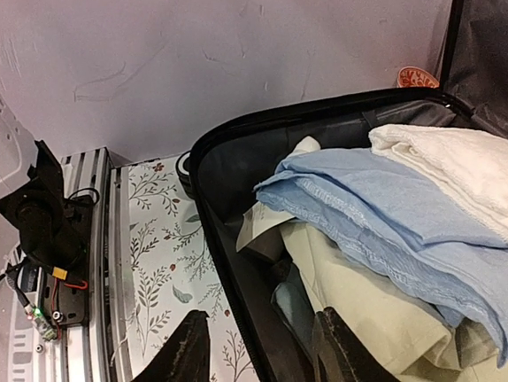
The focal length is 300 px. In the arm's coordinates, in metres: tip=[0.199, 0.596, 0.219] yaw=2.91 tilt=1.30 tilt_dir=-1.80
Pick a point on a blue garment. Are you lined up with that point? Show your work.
Blue garment: pixel (384, 214)
Spot straight below the gripper: (263, 369)
Offset right in the picture ≈ 0.068 m
Offset up in the picture ≈ 0.063 m
Picture right, in the arm's axes = (cos(yaw), sin(yaw)) = (cos(2.91), sin(2.91)) = (-0.973, 0.230)
Picture up, in the arm's axes = (-sin(yaw), cos(yaw)) = (-0.230, -0.973)
Move = offset right × picture right + offset up × picture up = 0.068 × (-0.973, 0.230) + 0.063 × (-0.230, -0.973) = (-0.081, -0.046) m
Goal = tip + move = (0.199, 0.596) + (-0.081, -0.046) = (0.118, 0.550) m
Length of the move = √((-0.081)² + (-0.046)²) = 0.093 m
Lined up (within 0.02 m)? 0.093 ≥ 0.02, so no
